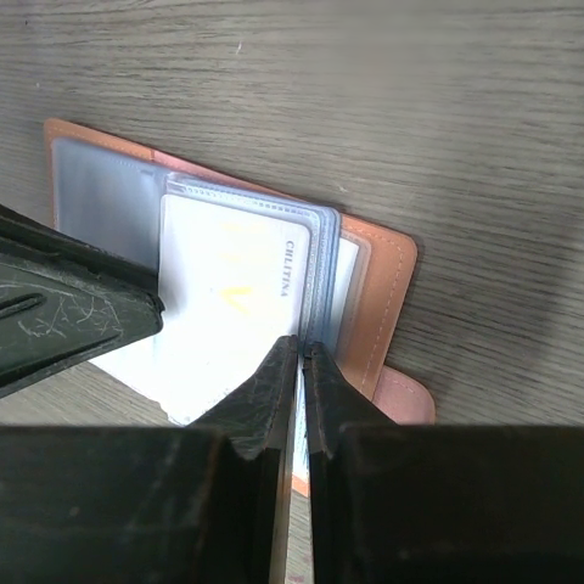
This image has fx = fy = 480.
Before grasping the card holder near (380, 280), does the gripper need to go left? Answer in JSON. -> {"estimate": false}
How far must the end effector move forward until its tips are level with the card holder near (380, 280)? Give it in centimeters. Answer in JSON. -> {"estimate_cm": 0.8}
